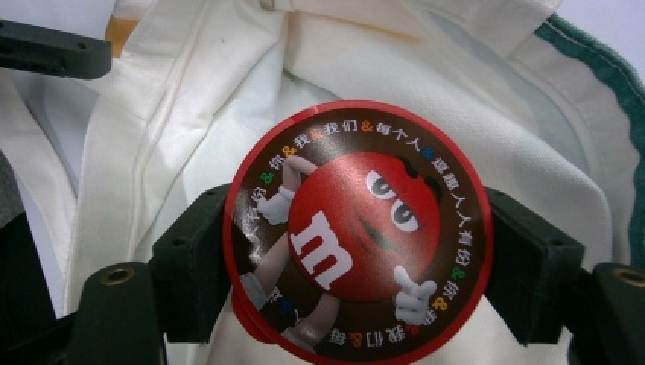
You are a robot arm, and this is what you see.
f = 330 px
In this image, the depth of the tub seen at [358, 228] is roughly 0.079 m.
The estimated distance from the spot at pixel [545, 155] to the spot at pixel [93, 23] is 0.313 m.
From the tub seen at [358, 228] to the spot at pixel [291, 37] it is 0.173 m.
Out of the spot at pixel [619, 192] and the spot at pixel [350, 37], closest to the camera is the spot at pixel [619, 192].
The camera sees the spot at pixel [291, 37] at a depth of 0.213 m.
Relative to the camera, the spot at pixel [545, 155] sits at a depth of 0.137 m.
Straight-line distance, the spot at pixel [353, 274] to the spot at pixel [619, 192]: 0.118 m.
From the spot at pixel [469, 78] to the spot at pixel [350, 37] it is 0.069 m.
